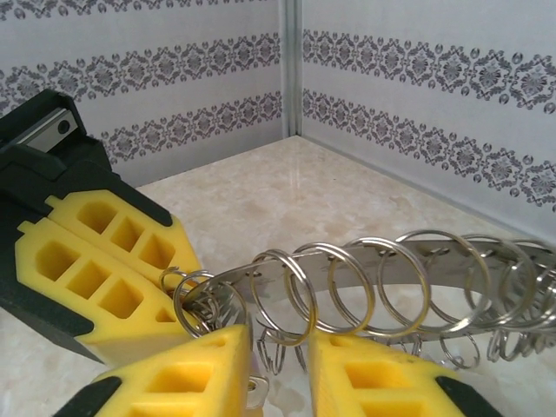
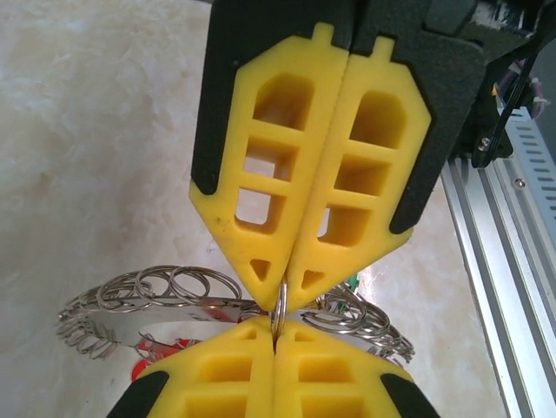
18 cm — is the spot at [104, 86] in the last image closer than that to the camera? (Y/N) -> N.
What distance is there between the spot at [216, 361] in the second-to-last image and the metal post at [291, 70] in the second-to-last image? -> 85.2 cm.
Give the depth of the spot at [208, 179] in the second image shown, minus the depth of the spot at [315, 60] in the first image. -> -71.7 cm.
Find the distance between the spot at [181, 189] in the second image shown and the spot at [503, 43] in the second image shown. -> 24.8 cm.
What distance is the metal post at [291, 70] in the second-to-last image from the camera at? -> 83.3 cm.
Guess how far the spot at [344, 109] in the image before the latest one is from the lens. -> 76.6 cm.
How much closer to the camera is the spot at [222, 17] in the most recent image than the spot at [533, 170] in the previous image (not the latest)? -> 44.1 cm.
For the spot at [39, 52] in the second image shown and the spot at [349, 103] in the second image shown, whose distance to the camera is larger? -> The spot at [39, 52] in the second image shown.
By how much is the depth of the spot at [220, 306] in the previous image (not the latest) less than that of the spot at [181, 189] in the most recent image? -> 18.5 cm.
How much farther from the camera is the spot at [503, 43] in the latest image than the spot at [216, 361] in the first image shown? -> 2.1 cm.
